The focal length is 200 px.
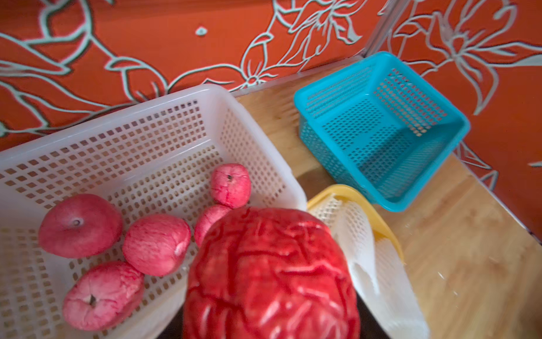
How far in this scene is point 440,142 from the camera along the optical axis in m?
0.43

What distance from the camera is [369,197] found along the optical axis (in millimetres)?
339

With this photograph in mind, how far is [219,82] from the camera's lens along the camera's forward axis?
457mm

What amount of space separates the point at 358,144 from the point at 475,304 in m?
0.35

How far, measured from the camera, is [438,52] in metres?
0.54

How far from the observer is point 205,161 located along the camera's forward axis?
0.38m

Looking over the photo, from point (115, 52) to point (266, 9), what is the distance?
277 mm

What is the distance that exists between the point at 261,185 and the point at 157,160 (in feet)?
0.62

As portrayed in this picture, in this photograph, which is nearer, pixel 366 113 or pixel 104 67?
pixel 104 67

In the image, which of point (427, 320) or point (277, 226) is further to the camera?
point (427, 320)

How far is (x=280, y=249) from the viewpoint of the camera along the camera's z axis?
6.1 cm

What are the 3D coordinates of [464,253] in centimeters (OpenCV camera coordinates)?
(40.2, 16.3, 40.7)

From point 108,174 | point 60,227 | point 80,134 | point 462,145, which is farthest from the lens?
point 462,145

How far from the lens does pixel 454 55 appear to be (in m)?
0.51

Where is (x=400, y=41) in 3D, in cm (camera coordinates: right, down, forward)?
(41.3, -38.1, 60.6)

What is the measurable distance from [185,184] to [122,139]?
113 millimetres

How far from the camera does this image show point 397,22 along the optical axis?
0.59 m

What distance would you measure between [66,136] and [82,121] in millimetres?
143

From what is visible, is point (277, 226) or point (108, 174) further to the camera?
point (108, 174)

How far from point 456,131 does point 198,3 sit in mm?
568

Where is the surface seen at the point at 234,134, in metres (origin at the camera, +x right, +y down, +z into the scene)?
(-0.064, -0.060, 0.354)

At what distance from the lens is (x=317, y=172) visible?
426 millimetres

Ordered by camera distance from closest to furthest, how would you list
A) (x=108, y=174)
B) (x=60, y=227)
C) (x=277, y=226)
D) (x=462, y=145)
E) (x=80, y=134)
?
(x=277, y=226), (x=60, y=227), (x=80, y=134), (x=108, y=174), (x=462, y=145)
